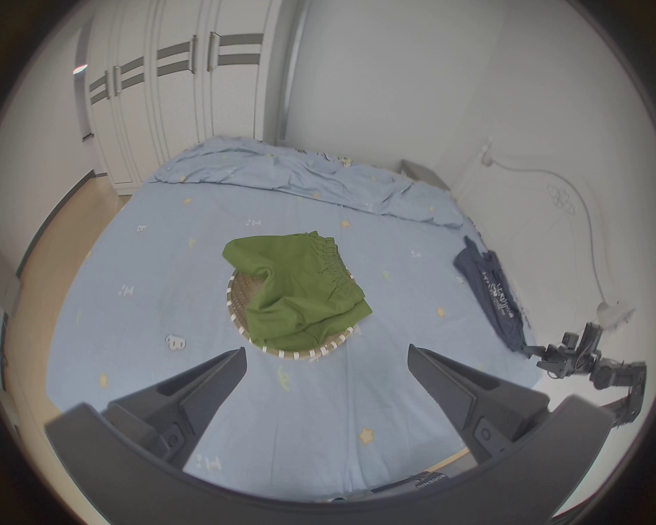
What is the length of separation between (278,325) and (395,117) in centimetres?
179.1

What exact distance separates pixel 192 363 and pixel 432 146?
219.2 centimetres

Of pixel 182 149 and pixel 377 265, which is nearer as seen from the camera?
pixel 377 265

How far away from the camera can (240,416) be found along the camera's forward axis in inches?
9.81

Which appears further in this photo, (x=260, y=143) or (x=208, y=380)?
(x=260, y=143)

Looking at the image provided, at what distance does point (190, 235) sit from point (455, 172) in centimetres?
195.6

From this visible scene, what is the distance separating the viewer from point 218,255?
0.449m

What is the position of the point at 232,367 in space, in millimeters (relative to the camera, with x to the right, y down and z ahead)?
(-48, 53, 74)

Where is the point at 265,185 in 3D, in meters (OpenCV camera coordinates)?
(-0.250, -0.314, 0.662)

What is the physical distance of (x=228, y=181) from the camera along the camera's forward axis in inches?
25.06

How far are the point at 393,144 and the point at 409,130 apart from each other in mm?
203

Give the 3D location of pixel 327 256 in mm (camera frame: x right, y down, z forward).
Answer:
(0, -15, 415)

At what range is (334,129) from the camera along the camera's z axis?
51.99 inches

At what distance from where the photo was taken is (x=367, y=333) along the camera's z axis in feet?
1.372

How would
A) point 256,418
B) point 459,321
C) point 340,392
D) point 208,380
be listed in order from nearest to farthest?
point 208,380 → point 256,418 → point 340,392 → point 459,321

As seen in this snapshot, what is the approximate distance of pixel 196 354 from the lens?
292 millimetres

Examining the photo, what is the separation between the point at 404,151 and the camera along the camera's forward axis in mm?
1458

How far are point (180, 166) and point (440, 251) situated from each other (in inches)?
50.20

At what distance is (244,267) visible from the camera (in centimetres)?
31.0

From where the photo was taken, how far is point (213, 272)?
0.414m

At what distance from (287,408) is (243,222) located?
53.0cm

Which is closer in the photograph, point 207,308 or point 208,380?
point 208,380

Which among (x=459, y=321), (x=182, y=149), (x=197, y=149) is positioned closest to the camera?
(x=459, y=321)
